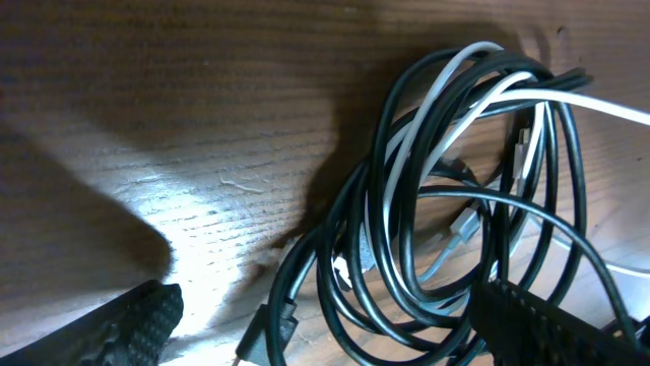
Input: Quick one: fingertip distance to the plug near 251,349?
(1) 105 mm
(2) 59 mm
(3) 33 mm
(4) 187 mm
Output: 3
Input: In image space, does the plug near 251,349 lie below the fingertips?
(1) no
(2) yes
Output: 2
